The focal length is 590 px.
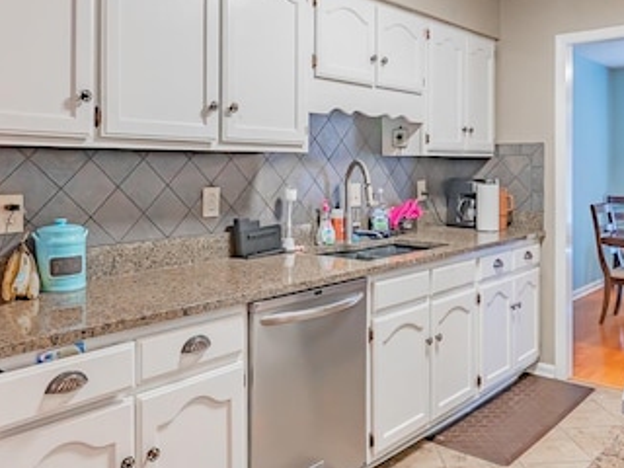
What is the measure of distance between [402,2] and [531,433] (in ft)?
7.23

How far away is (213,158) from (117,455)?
4.00 ft

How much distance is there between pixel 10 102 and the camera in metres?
1.68

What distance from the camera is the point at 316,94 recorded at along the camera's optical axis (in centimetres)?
252

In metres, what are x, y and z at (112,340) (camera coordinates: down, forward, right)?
(0.26, 1.59, -0.50)

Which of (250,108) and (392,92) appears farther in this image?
(392,92)

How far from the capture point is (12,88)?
1681 mm

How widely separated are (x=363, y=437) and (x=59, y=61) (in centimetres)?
174

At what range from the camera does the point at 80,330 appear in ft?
4.94

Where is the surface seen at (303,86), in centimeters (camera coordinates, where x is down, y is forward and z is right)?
(-62, 243, -3)

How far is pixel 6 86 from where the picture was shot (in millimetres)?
1670

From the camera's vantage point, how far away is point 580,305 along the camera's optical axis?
5.47 meters

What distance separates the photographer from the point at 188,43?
6.67ft

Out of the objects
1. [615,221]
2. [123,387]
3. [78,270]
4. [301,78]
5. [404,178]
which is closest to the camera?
[123,387]

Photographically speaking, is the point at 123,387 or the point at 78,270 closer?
the point at 123,387

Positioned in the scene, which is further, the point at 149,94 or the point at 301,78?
the point at 301,78

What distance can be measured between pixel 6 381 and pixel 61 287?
54cm

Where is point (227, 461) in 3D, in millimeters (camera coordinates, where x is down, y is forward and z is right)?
(687, 1902, -252)

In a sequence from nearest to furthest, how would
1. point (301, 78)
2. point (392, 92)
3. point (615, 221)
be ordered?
point (301, 78) → point (392, 92) → point (615, 221)

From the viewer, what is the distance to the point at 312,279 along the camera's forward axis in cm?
212

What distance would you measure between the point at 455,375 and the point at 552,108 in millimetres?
1712

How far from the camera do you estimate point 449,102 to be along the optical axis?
3.28 metres

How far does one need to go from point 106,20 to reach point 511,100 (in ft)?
8.55
